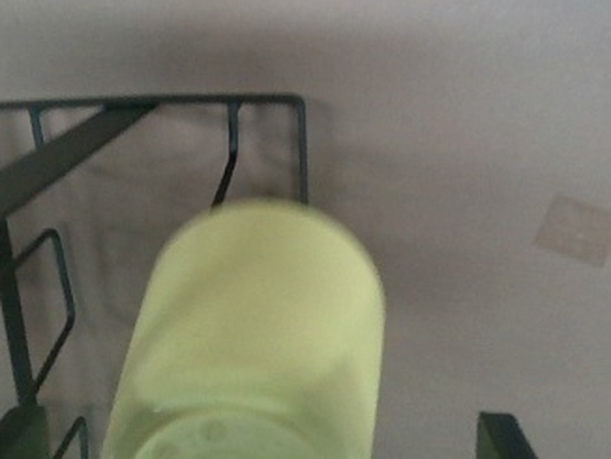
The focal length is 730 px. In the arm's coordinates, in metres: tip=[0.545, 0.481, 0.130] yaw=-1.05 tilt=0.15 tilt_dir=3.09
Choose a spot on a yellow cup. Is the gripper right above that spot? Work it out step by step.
Yellow cup: at (235, 456)
Spot straight below the gripper: (269, 427)
Error right in the picture: about -0.007 m
Error up in the picture: about 0.000 m
Picture right, in the arm's axes = (cos(yaw), sin(yaw)) = (cos(-1.05), sin(-1.05)) = (0.498, -0.867)
Picture up, in the arm's axes = (-sin(yaw), cos(yaw)) = (0.867, 0.498)
Move = error right * picture right + error up * picture up = -0.007 * (0.498, -0.867) + 0.000 * (0.867, 0.498) = (-0.003, 0.006) m
New position = tip + move = (0.545, 0.481) + (-0.003, 0.006) = (0.542, 0.487) m
Length of the move = sqrt((-0.003)^2 + 0.006^2) = 0.007 m
Lined up (within 0.02 m)? 0.007 < 0.02, so yes
